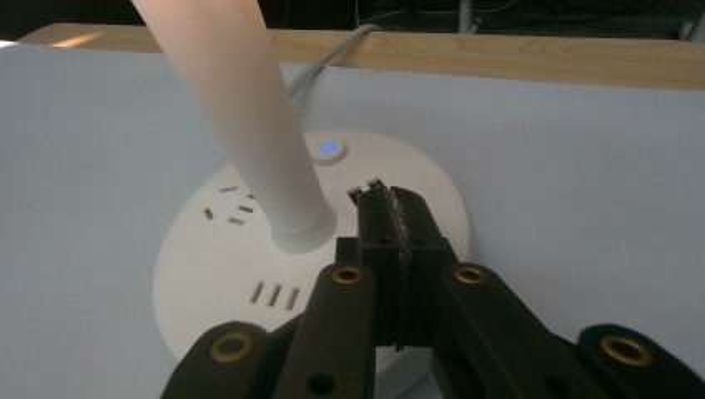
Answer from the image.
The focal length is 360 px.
Q: Which is nearer in depth, point x=556, y=92 or the small blue-lit button? Write "can't see it" for anything that's not in the picture.
A: The small blue-lit button.
Q: Where along the depth axis is point x=78, y=165, counting from the camera?
A: 9.5 inches.
Q: What's the spatial distance between point x=601, y=334 and point x=486, y=301?
A: 0.7 inches.
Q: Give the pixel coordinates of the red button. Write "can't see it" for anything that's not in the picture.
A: can't see it
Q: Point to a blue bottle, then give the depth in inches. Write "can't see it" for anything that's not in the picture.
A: can't see it
